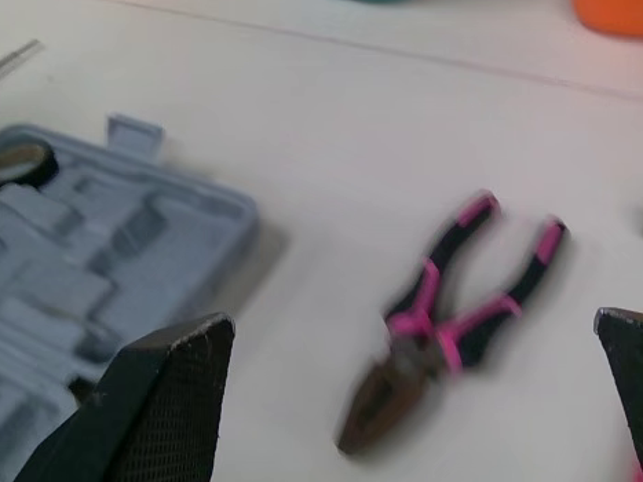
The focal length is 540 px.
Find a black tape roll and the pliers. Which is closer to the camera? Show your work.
Black tape roll: at (26, 161), depth ≈ 33.6 cm
Pliers: at (427, 347), depth ≈ 23.1 cm
Compare the depths: 23.1 < 33.6
Closer: pliers
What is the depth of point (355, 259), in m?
0.280
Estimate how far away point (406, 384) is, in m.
0.221
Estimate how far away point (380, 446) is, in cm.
21.8
